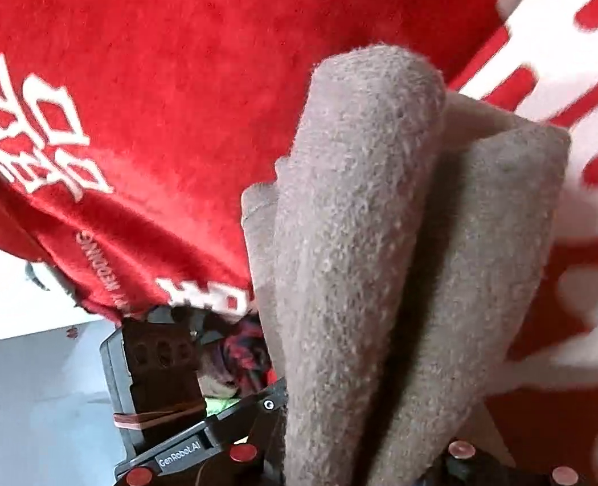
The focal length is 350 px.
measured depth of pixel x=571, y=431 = 114 mm
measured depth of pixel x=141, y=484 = 64 mm
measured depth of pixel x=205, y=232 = 431 mm
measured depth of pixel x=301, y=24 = 177 mm
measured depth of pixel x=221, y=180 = 324 mm
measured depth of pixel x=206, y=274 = 624 mm
